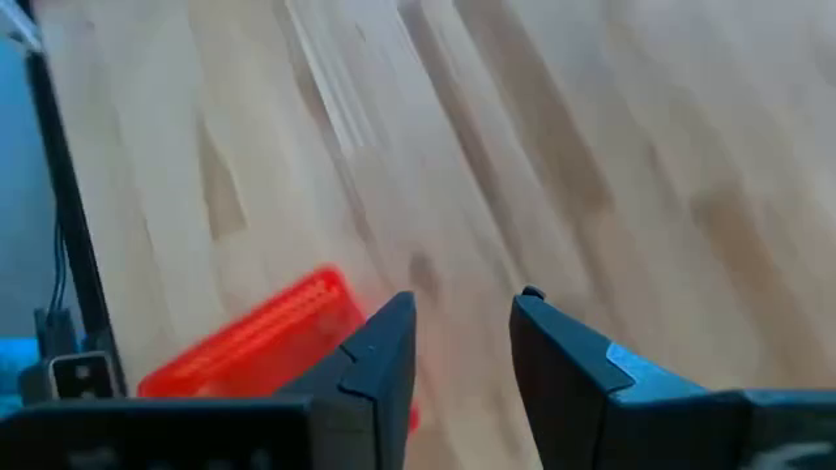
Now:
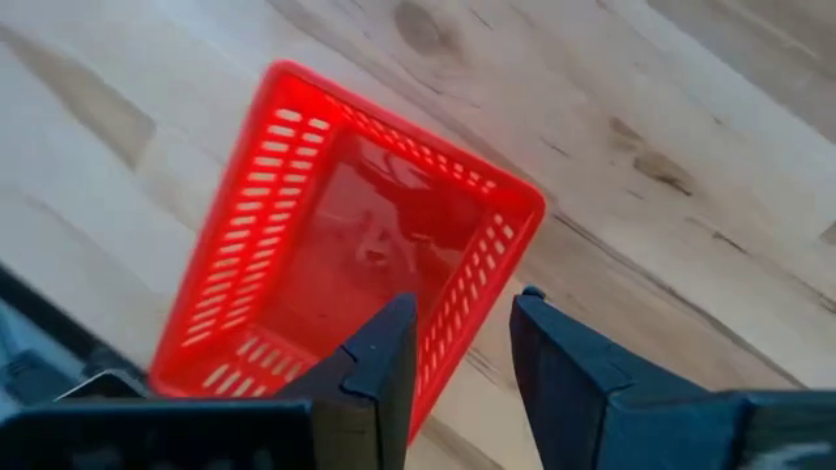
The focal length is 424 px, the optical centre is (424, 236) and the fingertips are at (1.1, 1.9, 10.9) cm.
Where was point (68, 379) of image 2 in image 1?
[74, 343]
